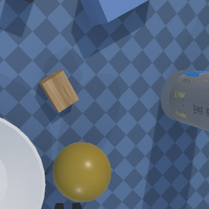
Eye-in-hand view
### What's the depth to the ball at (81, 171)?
Measured from the camera, the ball at (81, 171) is 25.9 cm away.

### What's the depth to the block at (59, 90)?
Measured from the camera, the block at (59, 90) is 27.8 cm away.

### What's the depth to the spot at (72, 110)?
Measured from the camera, the spot at (72, 110) is 30.3 cm away.

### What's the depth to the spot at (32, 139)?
Measured from the camera, the spot at (32, 139) is 28.9 cm away.

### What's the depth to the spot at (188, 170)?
Measured from the camera, the spot at (188, 170) is 38.5 cm away.

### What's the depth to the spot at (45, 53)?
Measured from the camera, the spot at (45, 53) is 28.1 cm away.

